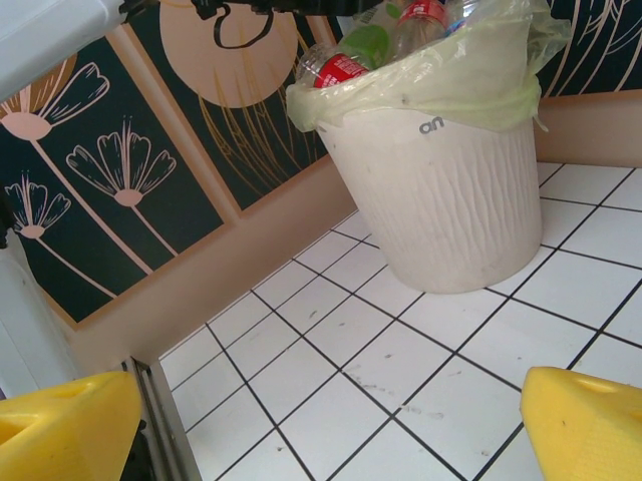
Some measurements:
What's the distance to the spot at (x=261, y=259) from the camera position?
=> 0.821m
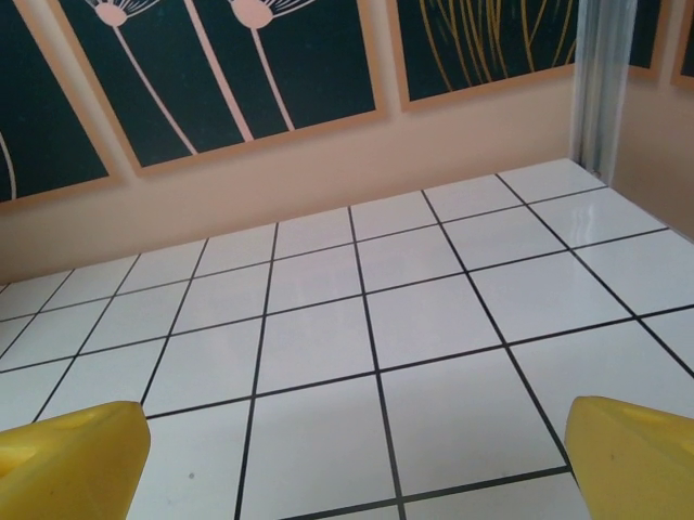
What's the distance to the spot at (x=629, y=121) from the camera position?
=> 0.506m
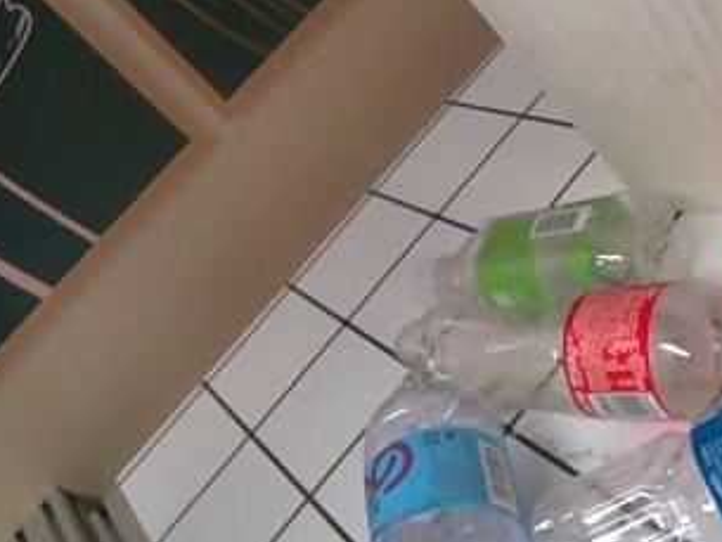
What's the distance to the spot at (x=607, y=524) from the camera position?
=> 0.333m
